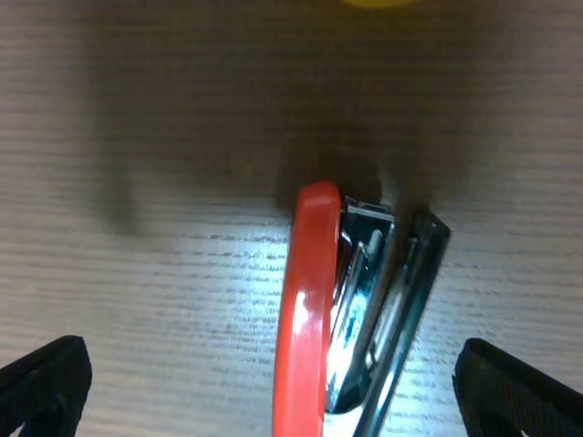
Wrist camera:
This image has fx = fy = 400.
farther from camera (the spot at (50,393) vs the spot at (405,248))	The spot at (405,248).
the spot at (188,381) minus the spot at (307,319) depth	4 cm.
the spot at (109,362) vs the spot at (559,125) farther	The spot at (109,362).
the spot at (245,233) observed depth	12 cm.
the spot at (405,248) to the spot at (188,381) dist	9 cm.
